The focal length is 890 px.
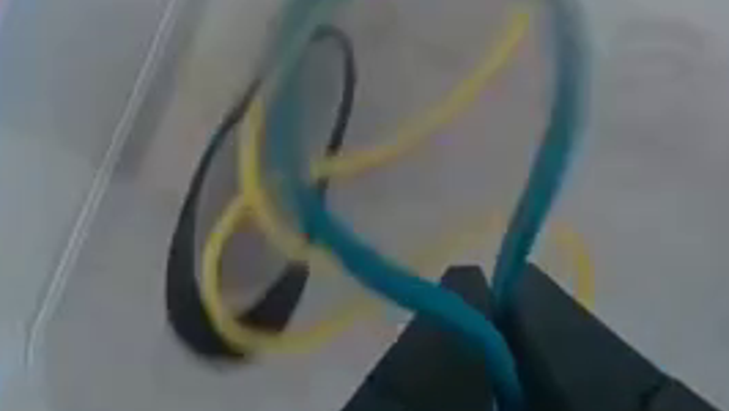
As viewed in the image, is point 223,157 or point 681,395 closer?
point 681,395

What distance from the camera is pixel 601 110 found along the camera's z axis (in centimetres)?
16.1

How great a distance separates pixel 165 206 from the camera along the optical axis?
0.566 feet

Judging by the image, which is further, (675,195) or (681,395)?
(675,195)

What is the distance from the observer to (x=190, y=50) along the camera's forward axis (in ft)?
0.538

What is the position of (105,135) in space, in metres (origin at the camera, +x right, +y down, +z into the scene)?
(-0.049, -0.013, 0.170)

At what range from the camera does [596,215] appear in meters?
0.167

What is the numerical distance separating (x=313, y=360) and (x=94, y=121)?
2.45 inches

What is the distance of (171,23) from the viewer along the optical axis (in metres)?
0.163

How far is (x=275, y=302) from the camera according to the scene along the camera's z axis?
0.174 m

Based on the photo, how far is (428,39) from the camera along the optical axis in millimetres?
160

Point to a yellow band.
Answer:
(426, 130)

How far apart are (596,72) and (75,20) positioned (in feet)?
0.313

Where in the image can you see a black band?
(187, 280)

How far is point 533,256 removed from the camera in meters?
0.170

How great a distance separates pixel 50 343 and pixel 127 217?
32 mm

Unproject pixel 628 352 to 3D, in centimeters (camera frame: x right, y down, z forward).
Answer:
(2.2, 1.2, 7.5)

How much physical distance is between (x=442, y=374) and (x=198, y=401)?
12.1cm
